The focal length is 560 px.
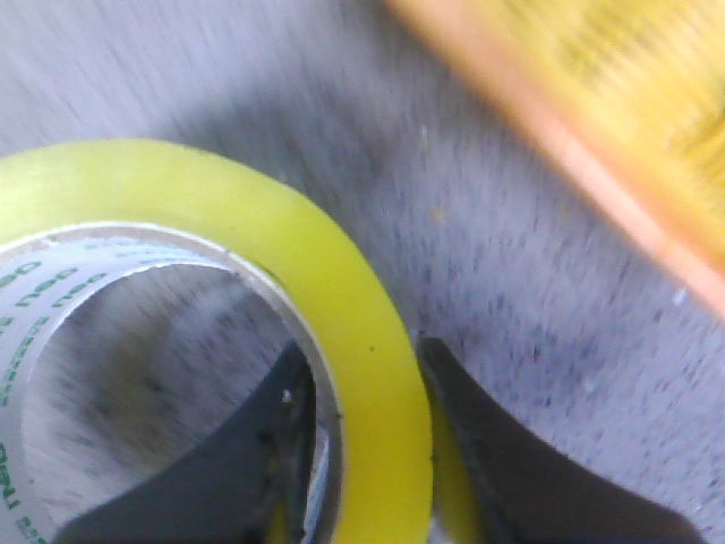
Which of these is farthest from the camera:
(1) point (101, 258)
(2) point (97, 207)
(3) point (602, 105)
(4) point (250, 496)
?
(3) point (602, 105)

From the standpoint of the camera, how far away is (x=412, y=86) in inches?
7.16

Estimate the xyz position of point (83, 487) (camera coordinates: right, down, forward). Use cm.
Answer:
(-8.5, 7.3, 17.2)

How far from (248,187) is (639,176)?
0.078 meters

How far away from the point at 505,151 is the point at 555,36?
37 mm

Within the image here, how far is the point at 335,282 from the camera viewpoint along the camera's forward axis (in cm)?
10.0

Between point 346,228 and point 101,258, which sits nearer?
point 101,258

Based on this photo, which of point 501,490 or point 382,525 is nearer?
point 501,490

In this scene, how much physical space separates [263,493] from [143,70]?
0.508ft

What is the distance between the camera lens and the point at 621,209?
0.116 metres

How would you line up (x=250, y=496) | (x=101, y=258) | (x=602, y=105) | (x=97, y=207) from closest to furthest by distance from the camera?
(x=250, y=496), (x=97, y=207), (x=101, y=258), (x=602, y=105)

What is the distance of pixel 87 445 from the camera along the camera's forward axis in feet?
0.568

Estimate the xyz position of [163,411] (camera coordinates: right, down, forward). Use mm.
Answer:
(-61, 50, 173)

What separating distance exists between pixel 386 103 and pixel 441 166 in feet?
0.088

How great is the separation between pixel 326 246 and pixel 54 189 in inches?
1.84

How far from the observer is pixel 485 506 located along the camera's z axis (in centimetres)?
7.3

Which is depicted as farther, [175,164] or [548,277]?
[548,277]

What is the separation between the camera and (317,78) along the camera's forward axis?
18.3cm

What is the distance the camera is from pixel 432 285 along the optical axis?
17.6cm

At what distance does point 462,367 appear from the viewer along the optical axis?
0.101m

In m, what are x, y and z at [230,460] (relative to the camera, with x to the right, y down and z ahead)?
(-0.017, 0.026, 0.070)

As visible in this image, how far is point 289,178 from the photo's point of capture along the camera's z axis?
0.591ft

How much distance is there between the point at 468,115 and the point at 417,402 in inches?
4.34
